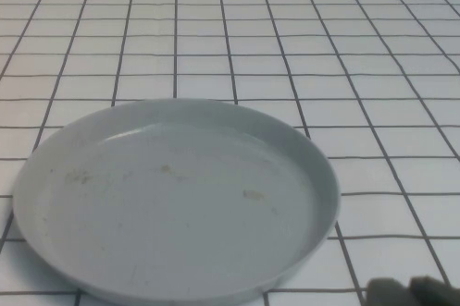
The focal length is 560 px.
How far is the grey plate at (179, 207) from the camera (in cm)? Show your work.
Actual size ≈ 19.0 cm
Edges: (13, 205), (339, 205)
Apparent size = 339 - 13 = 326 px
Depth = focal length * actual size / apparent size = 560 * 19.0 / 326 = 32.6 cm
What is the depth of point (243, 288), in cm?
27.9
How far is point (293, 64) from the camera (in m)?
0.509
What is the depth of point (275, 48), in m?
0.531
